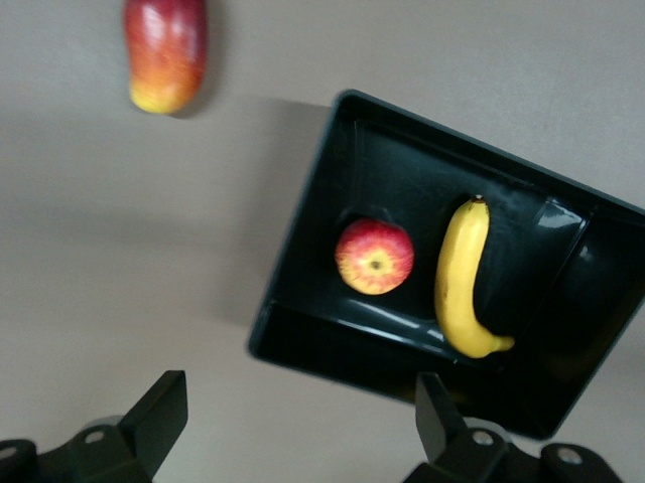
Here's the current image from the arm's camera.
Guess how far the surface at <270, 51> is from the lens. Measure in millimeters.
364 mm.
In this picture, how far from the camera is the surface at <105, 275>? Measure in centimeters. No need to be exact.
43 cm.
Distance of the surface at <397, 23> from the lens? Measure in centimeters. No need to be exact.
36 cm.
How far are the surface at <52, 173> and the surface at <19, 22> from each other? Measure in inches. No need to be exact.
5 in.
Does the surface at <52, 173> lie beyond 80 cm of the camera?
No.
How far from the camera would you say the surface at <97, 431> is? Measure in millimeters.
105 mm.
